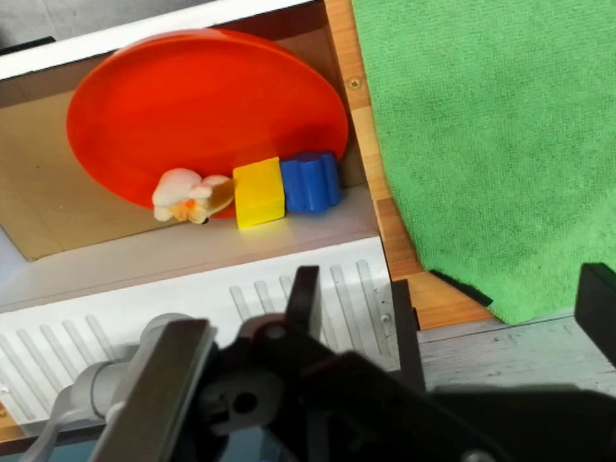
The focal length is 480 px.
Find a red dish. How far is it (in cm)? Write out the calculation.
Position in the image: (208, 104)
Endpoints: (69, 143), (323, 78)
Size in the image = √((323 - 69)² + (143 - 78)²) = 262 px
Actual size ≈ 17.1 cm
Depth = focal length × actual size / size in the image = 480 × 17.1 / 262 = 31.3 cm
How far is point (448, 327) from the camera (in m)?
0.378
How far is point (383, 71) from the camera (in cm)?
29.4
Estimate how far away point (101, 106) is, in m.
0.311
